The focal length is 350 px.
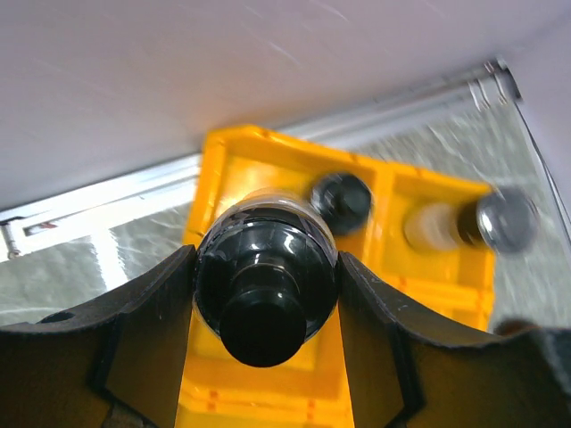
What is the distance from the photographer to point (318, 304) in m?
0.13

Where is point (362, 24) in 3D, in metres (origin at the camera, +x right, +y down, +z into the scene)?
(0.054, -0.132, 0.238)

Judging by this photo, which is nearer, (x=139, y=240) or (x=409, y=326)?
(x=409, y=326)

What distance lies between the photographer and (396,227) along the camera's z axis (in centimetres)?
42.1

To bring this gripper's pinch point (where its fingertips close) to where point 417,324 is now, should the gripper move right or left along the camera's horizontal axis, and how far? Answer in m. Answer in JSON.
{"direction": "right", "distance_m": 0.035}

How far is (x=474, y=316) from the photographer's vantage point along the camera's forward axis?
35.8 cm

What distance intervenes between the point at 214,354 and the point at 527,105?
52.5cm

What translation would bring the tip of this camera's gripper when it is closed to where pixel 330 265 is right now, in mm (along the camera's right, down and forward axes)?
(23, 0, -20)

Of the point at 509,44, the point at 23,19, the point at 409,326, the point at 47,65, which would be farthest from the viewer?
the point at 509,44

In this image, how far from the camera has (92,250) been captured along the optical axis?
0.36 metres

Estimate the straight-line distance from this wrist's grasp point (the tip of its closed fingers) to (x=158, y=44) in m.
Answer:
0.13

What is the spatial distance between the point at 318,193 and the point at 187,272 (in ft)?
0.62

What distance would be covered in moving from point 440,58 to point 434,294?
25.3 centimetres

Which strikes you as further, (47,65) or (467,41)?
(467,41)

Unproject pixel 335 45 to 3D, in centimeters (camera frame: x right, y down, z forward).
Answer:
(3.8, -12.6, 25.6)

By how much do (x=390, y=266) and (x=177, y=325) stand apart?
342 mm

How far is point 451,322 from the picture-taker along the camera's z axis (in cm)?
7.7

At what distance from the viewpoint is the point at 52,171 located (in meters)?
0.31

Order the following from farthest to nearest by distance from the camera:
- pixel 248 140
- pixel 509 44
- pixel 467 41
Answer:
1. pixel 509 44
2. pixel 467 41
3. pixel 248 140

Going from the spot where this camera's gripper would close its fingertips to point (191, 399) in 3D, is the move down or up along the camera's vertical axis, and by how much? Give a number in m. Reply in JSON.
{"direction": "down", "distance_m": 0.138}

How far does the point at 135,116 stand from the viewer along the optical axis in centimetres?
25.7

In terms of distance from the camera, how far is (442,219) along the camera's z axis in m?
0.36

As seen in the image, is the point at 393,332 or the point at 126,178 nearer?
the point at 393,332

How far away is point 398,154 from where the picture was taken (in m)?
0.43

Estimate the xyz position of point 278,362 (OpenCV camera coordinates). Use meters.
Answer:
(-0.002, 0.042, 0.101)

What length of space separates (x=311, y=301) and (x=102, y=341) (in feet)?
0.24

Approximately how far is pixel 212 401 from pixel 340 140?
0.32m
